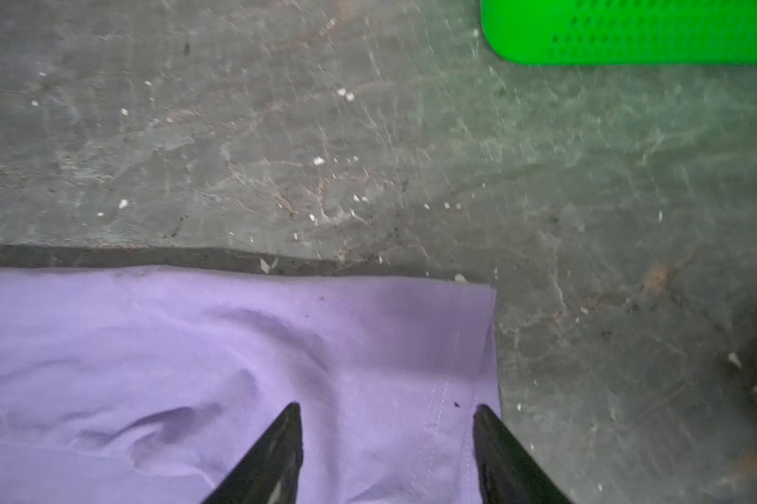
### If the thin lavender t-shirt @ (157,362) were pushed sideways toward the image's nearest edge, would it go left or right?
left

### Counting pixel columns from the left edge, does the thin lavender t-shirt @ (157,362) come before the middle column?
yes

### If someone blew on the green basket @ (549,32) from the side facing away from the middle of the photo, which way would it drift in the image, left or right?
left

